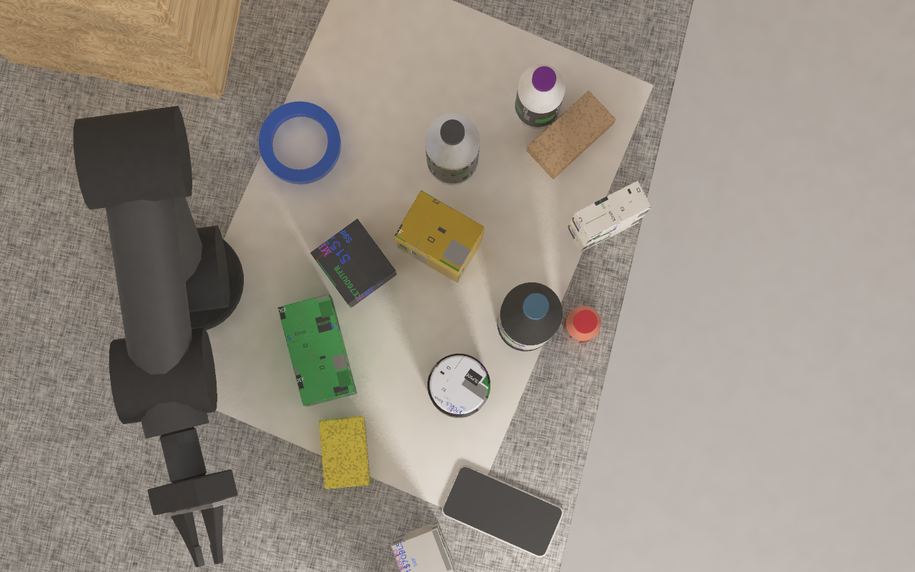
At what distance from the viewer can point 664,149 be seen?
122.44 inches

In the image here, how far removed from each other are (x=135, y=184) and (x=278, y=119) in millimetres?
422

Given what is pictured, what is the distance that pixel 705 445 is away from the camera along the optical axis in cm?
306.5

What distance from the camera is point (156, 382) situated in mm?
2118

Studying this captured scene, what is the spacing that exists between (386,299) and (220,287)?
261 millimetres

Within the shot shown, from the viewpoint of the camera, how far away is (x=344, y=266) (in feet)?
7.504

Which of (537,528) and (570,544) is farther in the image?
(570,544)

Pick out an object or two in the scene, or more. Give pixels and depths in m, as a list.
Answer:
- box [570,134]: 2.324 m
- jar [458,385]: 2.191 m

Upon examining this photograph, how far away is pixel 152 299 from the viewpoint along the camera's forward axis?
2.057 m

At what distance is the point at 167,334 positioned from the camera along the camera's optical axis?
6.860ft

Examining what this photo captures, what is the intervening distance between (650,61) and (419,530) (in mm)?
703

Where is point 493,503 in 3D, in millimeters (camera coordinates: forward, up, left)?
(2315, -287, -48)

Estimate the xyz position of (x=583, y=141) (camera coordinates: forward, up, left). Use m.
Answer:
(2.324, 0.191, -0.167)

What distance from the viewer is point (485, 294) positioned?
234.8 centimetres

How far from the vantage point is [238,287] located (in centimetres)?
231.4

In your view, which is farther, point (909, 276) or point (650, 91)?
point (909, 276)

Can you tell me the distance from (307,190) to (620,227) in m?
0.427

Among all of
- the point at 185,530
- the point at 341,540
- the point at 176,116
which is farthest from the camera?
the point at 341,540
